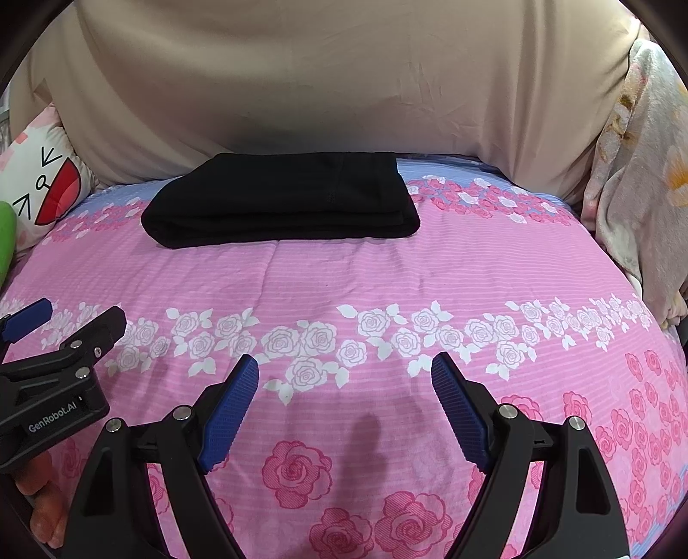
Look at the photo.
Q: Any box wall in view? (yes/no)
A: No.
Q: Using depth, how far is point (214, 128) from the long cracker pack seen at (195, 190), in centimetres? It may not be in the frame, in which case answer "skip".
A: skip
